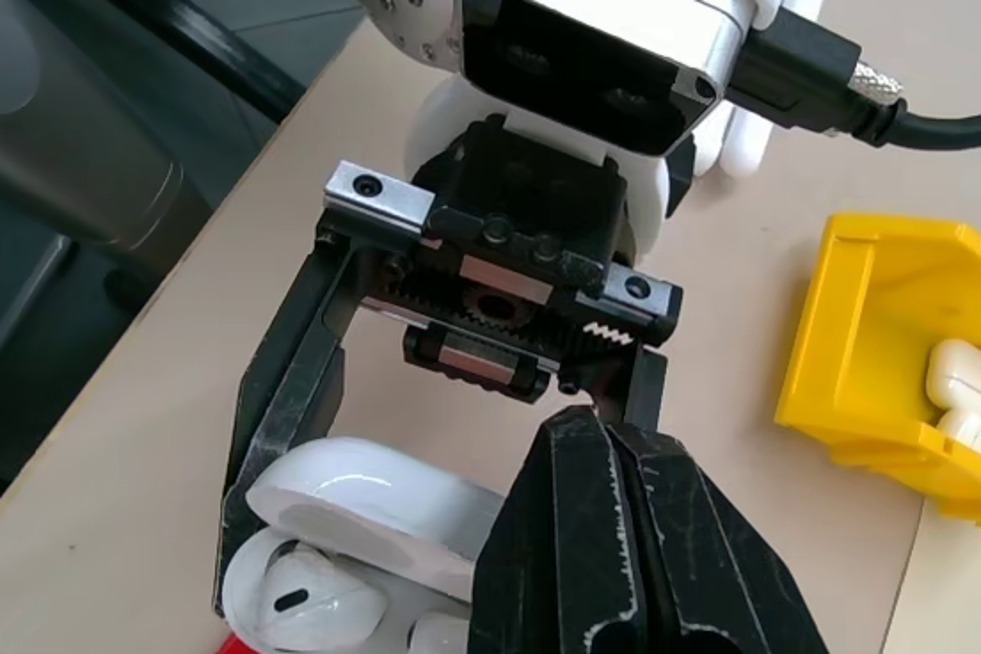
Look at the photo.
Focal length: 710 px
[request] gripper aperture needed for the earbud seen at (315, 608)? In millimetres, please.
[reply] 17mm.
